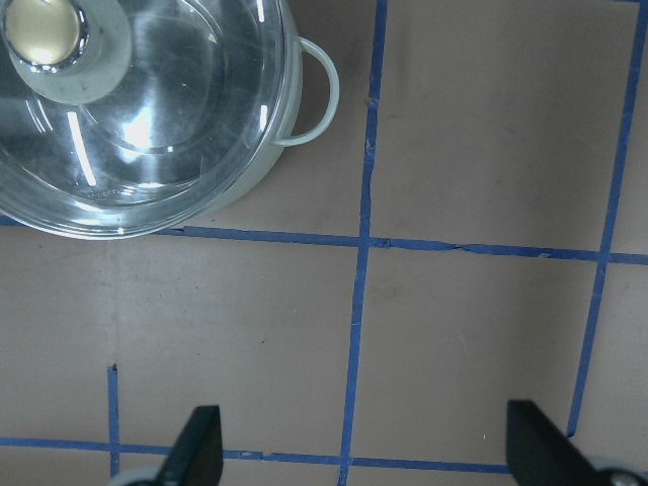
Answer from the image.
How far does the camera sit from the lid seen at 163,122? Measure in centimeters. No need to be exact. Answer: 33 centimeters
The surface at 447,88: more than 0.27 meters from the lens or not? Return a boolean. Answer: True
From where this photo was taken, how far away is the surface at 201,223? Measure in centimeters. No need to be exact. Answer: 46 centimeters
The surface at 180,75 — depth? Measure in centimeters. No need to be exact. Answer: 33 centimeters
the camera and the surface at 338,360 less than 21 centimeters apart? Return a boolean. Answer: False
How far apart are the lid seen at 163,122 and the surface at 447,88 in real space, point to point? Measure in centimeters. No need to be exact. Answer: 25 centimeters
